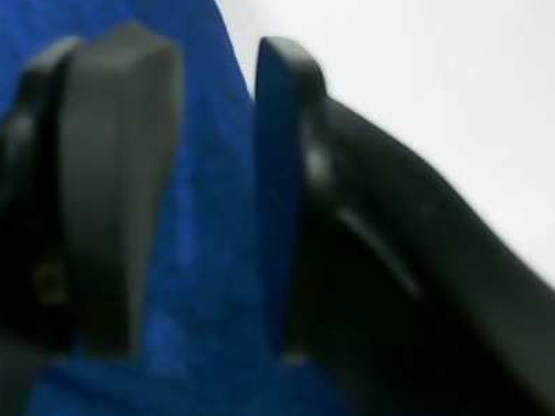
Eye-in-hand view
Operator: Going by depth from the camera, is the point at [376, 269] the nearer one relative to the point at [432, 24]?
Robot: yes
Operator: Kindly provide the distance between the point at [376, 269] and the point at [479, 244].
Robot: roughly 1.0cm
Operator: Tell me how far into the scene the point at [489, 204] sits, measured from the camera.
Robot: roughly 21.9cm
